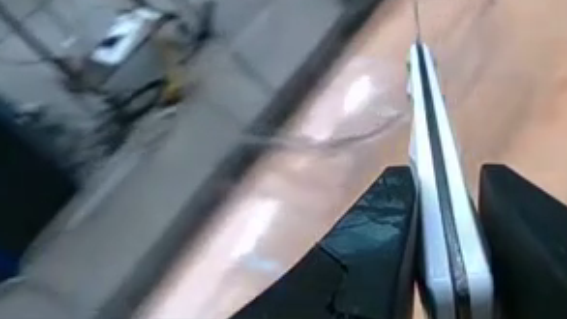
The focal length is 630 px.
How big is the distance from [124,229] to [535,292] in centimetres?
51.9

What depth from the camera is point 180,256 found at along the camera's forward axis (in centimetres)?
58.6

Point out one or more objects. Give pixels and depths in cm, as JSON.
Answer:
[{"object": "pale bluish handle", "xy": [442, 246], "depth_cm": 8.8}]

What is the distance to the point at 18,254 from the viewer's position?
8.225ft

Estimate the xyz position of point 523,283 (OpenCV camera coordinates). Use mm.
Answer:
(30, 16, 77)

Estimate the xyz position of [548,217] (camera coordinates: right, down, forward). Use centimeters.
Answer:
(3.5, 0.8, 7.9)

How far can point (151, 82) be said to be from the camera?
295.5cm

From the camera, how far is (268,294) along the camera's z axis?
0.067 meters

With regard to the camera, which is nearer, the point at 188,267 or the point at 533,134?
the point at 533,134

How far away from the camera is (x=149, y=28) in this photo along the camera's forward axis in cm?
309.2

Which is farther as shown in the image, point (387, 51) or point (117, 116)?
point (117, 116)

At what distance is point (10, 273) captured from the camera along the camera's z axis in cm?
250.7

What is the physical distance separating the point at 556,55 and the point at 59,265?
1.412 feet

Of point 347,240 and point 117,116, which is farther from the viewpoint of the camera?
point 117,116

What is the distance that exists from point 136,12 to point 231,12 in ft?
1.692

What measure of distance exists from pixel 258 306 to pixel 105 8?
3666mm

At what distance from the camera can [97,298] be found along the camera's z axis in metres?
0.558

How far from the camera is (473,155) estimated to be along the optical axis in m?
0.461
